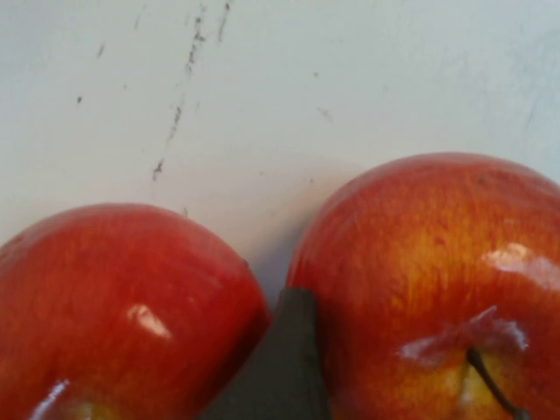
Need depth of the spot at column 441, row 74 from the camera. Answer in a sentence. The z-distance from the camera to the spot at column 441, row 74 is 6.0 inches.
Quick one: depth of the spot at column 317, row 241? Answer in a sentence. The range from the camera to the spot at column 317, row 241 is 4.6 inches.
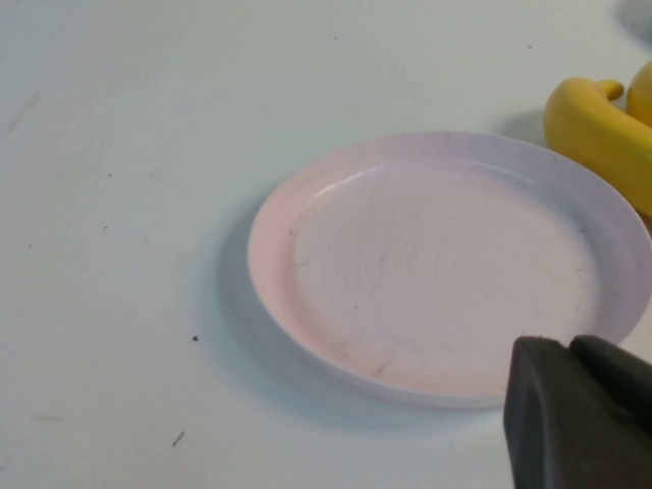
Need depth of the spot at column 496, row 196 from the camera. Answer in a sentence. The z-distance from the camera to the spot at column 496, row 196 is 13.1 inches.
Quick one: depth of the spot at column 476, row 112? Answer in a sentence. The range from the camera to the spot at column 476, row 112 is 16.0 inches.
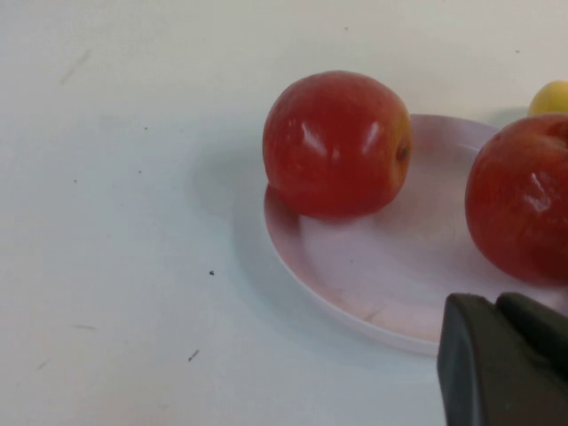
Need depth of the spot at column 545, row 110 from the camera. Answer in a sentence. The z-distance from the camera to the spot at column 545, row 110 is 13.3 inches.
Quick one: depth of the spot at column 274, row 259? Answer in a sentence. The range from the camera to the spot at column 274, row 259 is 11.2 inches.
